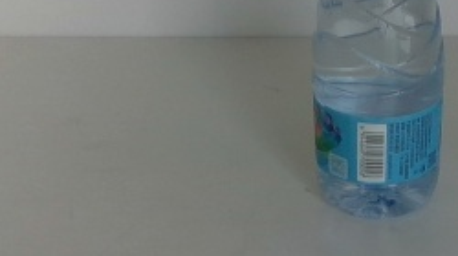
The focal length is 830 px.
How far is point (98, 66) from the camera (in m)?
0.604
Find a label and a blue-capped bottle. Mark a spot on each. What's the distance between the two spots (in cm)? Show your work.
Label: at (374, 150), depth ≈ 38.6 cm
Blue-capped bottle: at (378, 24), depth ≈ 36.3 cm
Gap in the image plane ≈ 5.6 cm
Depth gap = 38.6 − 36.3 = 2.3 cm
Straight-line distance = √(gap in the image plane² + depth gap²) = √(5.6² + 2.3²) = 6.1 cm
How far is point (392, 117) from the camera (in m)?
0.378
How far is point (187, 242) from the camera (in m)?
0.409
